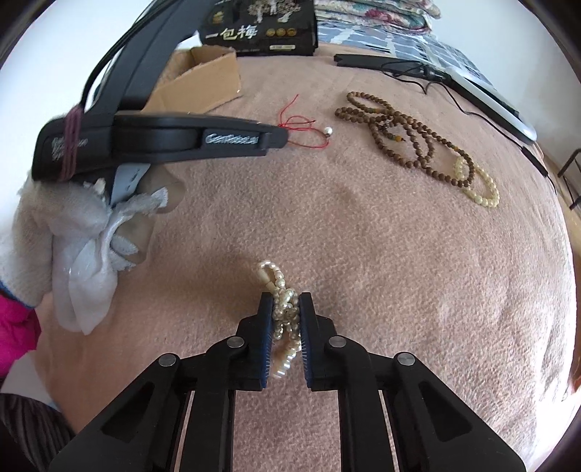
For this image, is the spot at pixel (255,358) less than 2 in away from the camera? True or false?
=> false
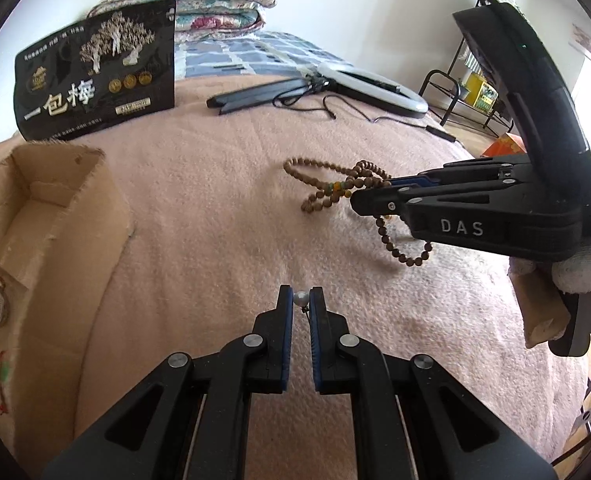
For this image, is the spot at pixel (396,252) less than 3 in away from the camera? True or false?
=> false
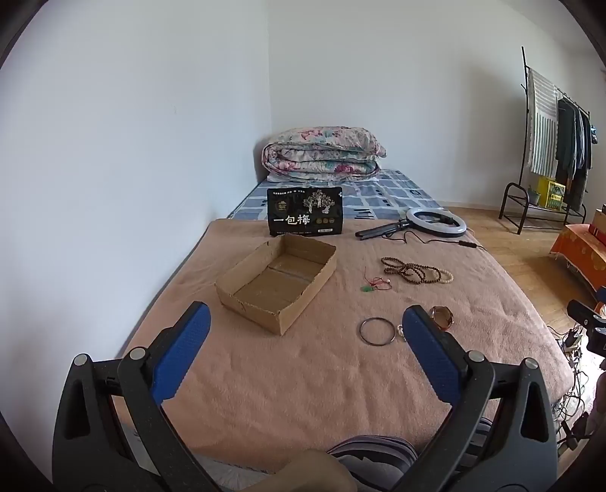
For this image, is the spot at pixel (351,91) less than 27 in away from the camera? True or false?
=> false
